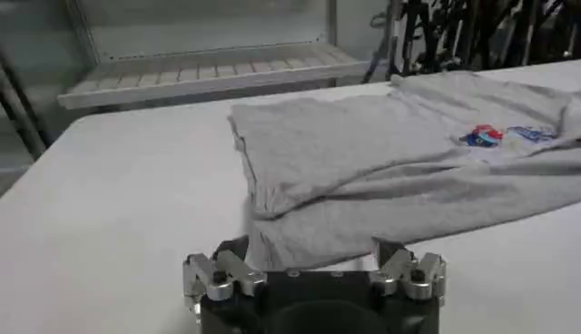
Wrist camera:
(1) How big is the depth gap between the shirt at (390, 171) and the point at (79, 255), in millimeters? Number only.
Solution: 82
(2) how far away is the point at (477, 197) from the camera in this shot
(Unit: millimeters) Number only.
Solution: 291
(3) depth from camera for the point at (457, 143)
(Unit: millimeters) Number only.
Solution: 382
